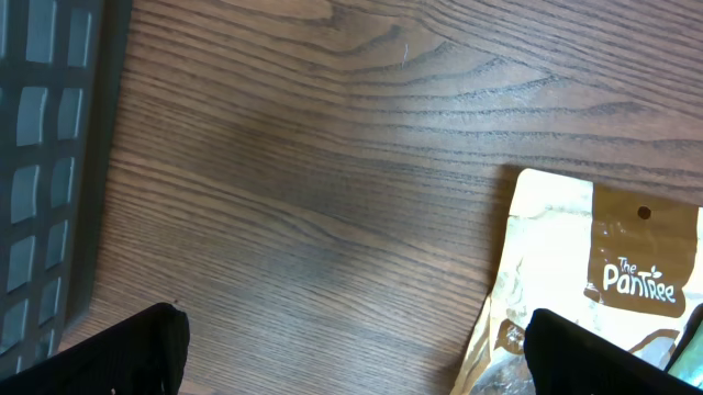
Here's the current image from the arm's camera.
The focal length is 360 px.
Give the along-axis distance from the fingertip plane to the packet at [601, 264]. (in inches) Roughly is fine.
roughly 3 in
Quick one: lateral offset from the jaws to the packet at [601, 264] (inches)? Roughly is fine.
right: 5 in
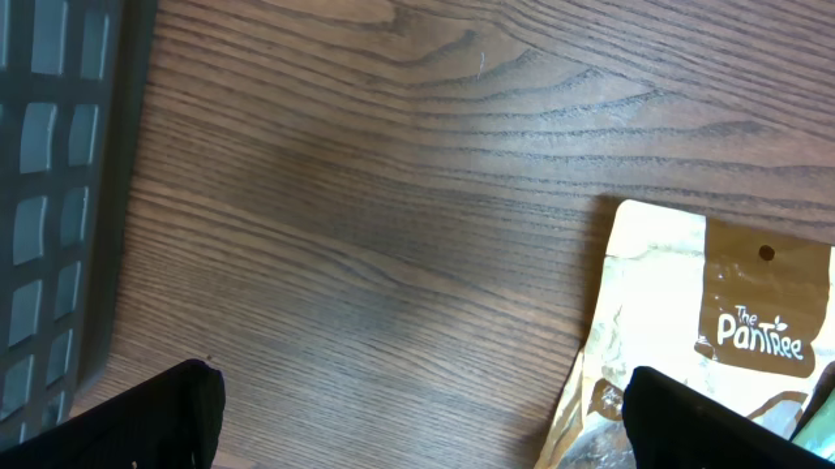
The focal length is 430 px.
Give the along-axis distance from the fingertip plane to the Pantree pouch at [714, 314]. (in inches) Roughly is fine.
roughly 3 in
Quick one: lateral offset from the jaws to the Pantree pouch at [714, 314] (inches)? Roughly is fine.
right: 5 in
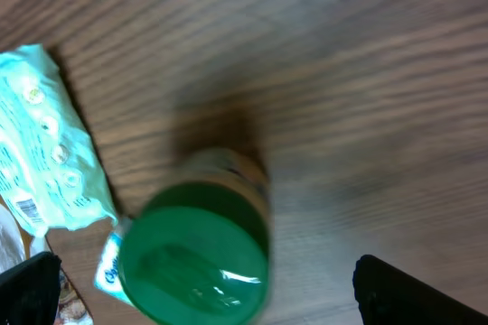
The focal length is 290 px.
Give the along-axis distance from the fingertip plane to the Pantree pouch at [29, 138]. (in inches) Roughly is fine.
roughly 4 in
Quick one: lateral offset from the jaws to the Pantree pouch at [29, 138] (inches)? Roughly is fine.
left: 5 in
